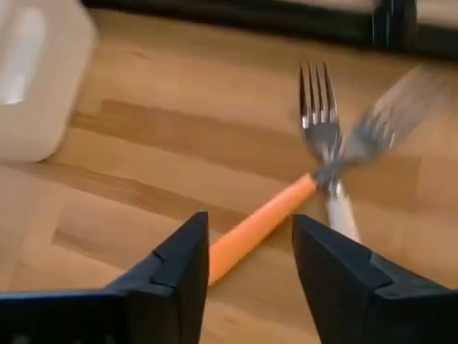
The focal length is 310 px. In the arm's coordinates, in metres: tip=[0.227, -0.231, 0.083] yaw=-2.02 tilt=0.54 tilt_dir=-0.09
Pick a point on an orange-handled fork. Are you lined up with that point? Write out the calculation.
Orange-handled fork: at (285, 206)
Spot straight below the gripper: (274, 221)
Offset right in the picture ≈ 0.008 m
Offset up in the picture ≈ 0.009 m
Picture right, in the arm's axes = (cos(yaw), sin(yaw)) = (cos(-2.02), sin(-2.02)) = (-0.434, -0.901)
Picture up, in the arm's axes = (-sin(yaw), cos(yaw)) = (0.901, -0.434)
Move = offset right * picture right + offset up * picture up = 0.008 * (-0.434, -0.901) + 0.009 * (0.901, -0.434) = (0.005, -0.011) m
New position = tip + move = (0.227, -0.231) + (0.005, -0.011) = (0.232, -0.242) m
Distance to move = sqrt(0.005^2 + (-0.011)^2) = 0.012 m
Lined up (within 0.02 m)? 0.012 < 0.02, so yes
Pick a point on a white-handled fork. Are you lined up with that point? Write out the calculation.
White-handled fork: at (343, 216)
Spot straight below the gripper: (274, 221)
Offset right in the picture ≈ 0.043 m
Offset up in the picture ≈ 0.004 m
Picture right, in the arm's axes = (cos(yaw), sin(yaw)) = (cos(-2.02), sin(-2.02)) = (-0.434, -0.901)
Picture up, in the arm's axes = (-sin(yaw), cos(yaw)) = (0.901, -0.434)
Move = offset right * picture right + offset up * picture up = 0.043 * (-0.434, -0.901) + 0.004 * (0.901, -0.434) = (-0.015, -0.040) m
New position = tip + move = (0.227, -0.231) + (-0.015, -0.040) = (0.212, -0.271) m
Distance to move = sqrt((-0.015)^2 + (-0.040)^2) = 0.043 m
Lined up (within 0.02 m)? 0.043 >= 0.02, so no
